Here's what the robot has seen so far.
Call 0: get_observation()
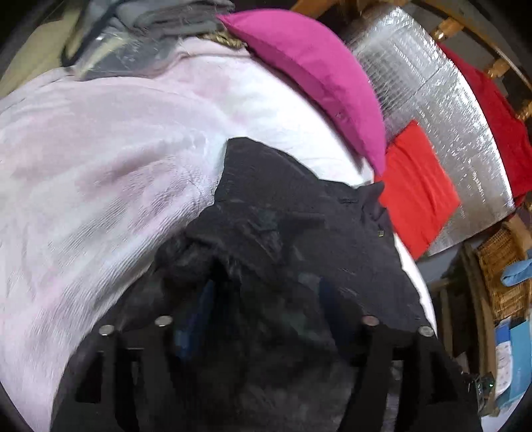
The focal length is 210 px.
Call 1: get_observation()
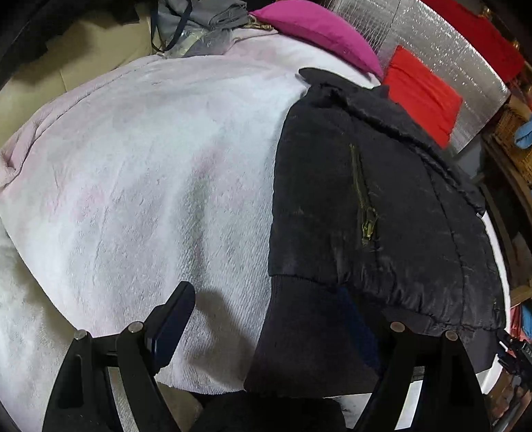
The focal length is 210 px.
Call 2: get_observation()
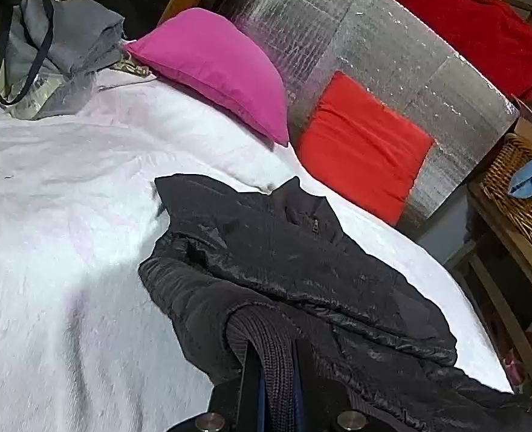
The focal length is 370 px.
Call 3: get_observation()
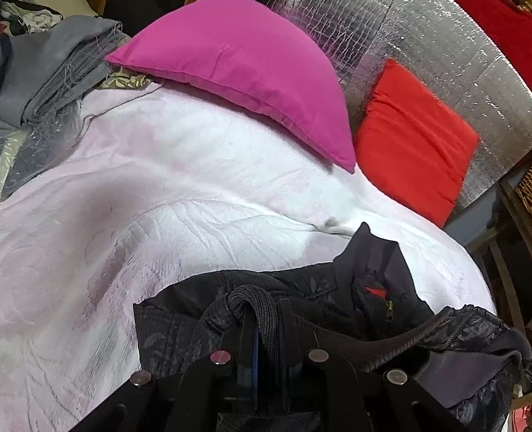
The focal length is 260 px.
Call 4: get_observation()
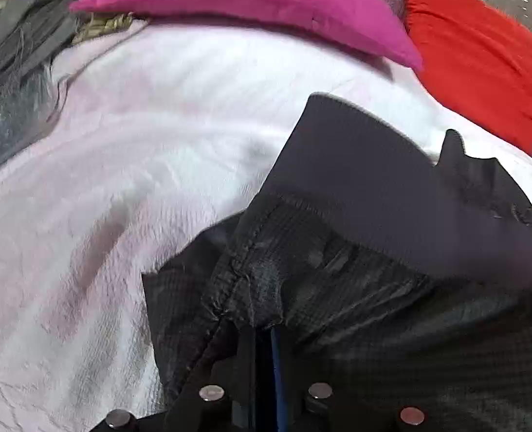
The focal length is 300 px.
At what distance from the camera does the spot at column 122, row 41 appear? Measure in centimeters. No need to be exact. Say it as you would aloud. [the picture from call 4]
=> Twenty-seven centimetres.
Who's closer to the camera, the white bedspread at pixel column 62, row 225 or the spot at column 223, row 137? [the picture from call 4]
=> The white bedspread at pixel column 62, row 225.
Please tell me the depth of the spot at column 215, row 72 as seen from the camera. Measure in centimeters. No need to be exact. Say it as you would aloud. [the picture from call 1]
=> Thirty-one centimetres.
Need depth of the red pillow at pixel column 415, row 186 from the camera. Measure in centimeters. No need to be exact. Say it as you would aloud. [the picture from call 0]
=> Fifty-two centimetres.
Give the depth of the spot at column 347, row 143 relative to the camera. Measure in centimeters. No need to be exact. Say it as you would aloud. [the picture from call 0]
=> Thirty-four centimetres.
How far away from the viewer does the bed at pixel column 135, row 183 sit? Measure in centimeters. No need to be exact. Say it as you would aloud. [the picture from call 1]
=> Fifteen centimetres.
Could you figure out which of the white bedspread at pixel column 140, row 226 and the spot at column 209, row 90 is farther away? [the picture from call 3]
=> The spot at column 209, row 90.
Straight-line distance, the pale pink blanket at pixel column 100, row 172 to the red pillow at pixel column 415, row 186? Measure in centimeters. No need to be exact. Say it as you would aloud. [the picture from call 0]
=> Seventy-four centimetres.
